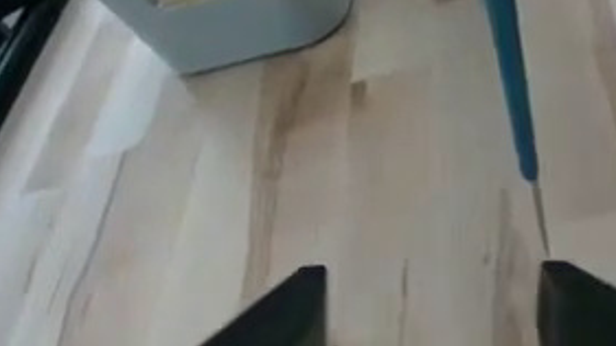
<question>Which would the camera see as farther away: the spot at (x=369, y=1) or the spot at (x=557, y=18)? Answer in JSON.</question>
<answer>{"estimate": "spot at (x=369, y=1)"}</answer>
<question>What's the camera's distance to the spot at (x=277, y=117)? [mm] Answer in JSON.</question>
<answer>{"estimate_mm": 379}</answer>
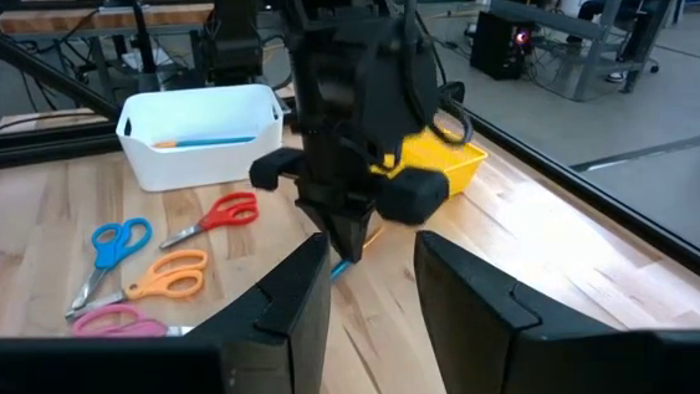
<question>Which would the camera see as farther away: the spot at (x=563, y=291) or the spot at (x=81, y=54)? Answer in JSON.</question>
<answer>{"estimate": "spot at (x=81, y=54)"}</answer>
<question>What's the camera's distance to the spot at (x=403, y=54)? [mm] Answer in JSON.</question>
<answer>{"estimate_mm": 239}</answer>
